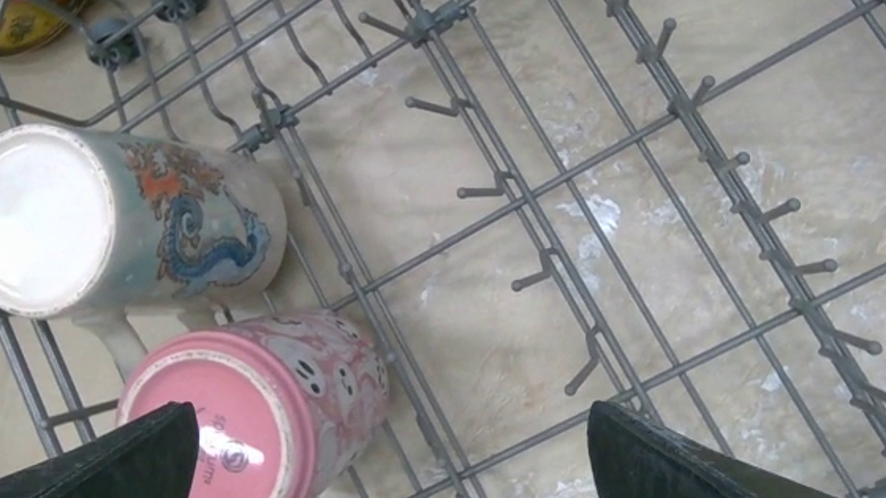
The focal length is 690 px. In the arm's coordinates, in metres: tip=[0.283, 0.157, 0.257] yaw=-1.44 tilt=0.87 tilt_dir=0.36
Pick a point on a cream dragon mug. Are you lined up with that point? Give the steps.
Cream dragon mug: pixel (119, 228)
Where the gripper would land if lowered vertically: (504, 353)
Gap right in the image ≈ -0.122 m
Gap up in the image ≈ 0.053 m
Image right, in the arm's axes = (cos(yaw), sin(yaw)) = (cos(-1.44), sin(-1.44)) = (0.130, -0.991)
Image up, in the arm's axes = (-sin(yaw), cos(yaw)) = (0.991, 0.130)
Move = gap right × image right + gap up × image up = -0.122 × (0.130, -0.991) + 0.053 × (0.991, 0.130) = (0.037, 0.128) m
New position = tip + move = (0.283, 0.157) + (0.037, 0.128) = (0.320, 0.285) m
Distance to move = √(0.037² + 0.128²) = 0.133 m
Lined up (within 0.02 m)? 0.133 ≥ 0.02, so no
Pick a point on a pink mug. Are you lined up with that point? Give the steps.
Pink mug: pixel (261, 410)
Where the gripper would land if lowered vertically: (504, 353)
Gap right in the image ≈ -0.075 m
Gap up in the image ≈ -0.013 m
Image right, in the arm's axes = (cos(yaw), sin(yaw)) = (cos(-1.44), sin(-1.44)) = (0.130, -0.991)
Image up, in the arm's axes = (-sin(yaw), cos(yaw)) = (0.991, 0.130)
Move = gap right × image right + gap up × image up = -0.075 × (0.130, -0.991) + (-0.013) × (0.991, 0.130) = (-0.023, 0.073) m
New position = tip + move = (0.283, 0.157) + (-0.023, 0.073) = (0.260, 0.230) m
Distance to move = √((-0.023)² + 0.073²) = 0.077 m
Lined up (within 0.02 m)? 0.077 ≥ 0.02, so no
